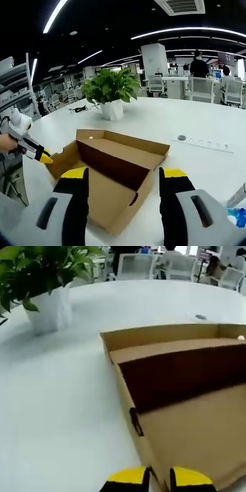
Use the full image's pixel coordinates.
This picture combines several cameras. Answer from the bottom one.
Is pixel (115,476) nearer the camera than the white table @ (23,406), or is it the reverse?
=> It's pixel (115,476).
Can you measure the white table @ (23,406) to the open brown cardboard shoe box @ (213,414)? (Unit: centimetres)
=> Close to 33.5 centimetres.
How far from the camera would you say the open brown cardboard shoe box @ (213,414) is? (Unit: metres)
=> 0.210 metres from the camera.
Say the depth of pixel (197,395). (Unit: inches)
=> Close to 9.3 inches.
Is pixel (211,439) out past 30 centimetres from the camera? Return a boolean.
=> False
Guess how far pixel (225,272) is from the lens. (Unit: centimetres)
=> It's about 204.5 centimetres away.
